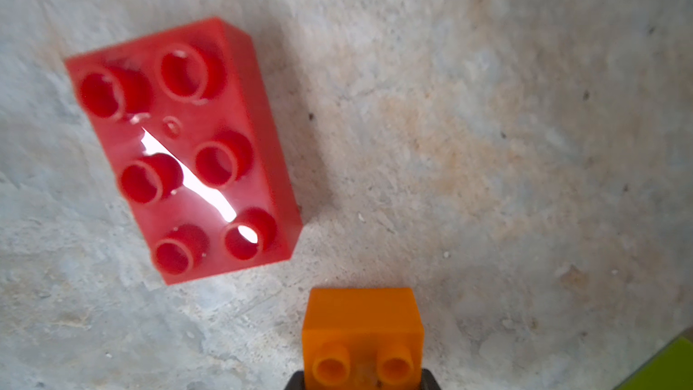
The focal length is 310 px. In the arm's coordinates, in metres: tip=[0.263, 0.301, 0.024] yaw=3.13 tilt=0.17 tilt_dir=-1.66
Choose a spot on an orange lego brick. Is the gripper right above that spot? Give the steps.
Orange lego brick: pixel (361, 336)
Spot straight below the gripper: (359, 382)
Error right in the picture: about 0.000 m
Error up in the picture: about 0.024 m
Picture right, in the arm's axes = (cos(yaw), sin(yaw)) = (cos(3.13), sin(3.13)) = (-1.000, 0.012)
Picture up, in the arm's axes = (-sin(yaw), cos(yaw)) = (-0.012, -1.000)
Move = error right * picture right + error up * picture up = 0.000 * (-1.000, 0.012) + 0.024 * (-0.012, -1.000) = (0.000, -0.024) m
Goal = tip + move = (0.263, 0.301) + (0.000, -0.024) = (0.263, 0.277) m
Distance to move = sqrt(0.000^2 + (-0.024)^2) = 0.024 m
Lined up (within 0.02 m)? 0.024 >= 0.02, so no
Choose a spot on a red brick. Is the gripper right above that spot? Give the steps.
Red brick: pixel (185, 152)
Spot straight below the gripper: (359, 382)
Error right in the picture: about -0.038 m
Error up in the picture: about 0.068 m
Picture right, in the arm's axes = (cos(yaw), sin(yaw)) = (cos(3.13), sin(3.13)) = (-1.000, 0.012)
Picture up, in the arm's axes = (-sin(yaw), cos(yaw)) = (-0.012, -1.000)
Move = error right * picture right + error up * picture up = -0.038 * (-1.000, 0.012) + 0.068 * (-0.012, -1.000) = (0.037, -0.068) m
Goal = tip + move = (0.263, 0.301) + (0.037, -0.068) = (0.300, 0.233) m
Distance to move = sqrt(0.037^2 + (-0.068)^2) = 0.077 m
Lined up (within 0.02 m)? 0.077 >= 0.02, so no
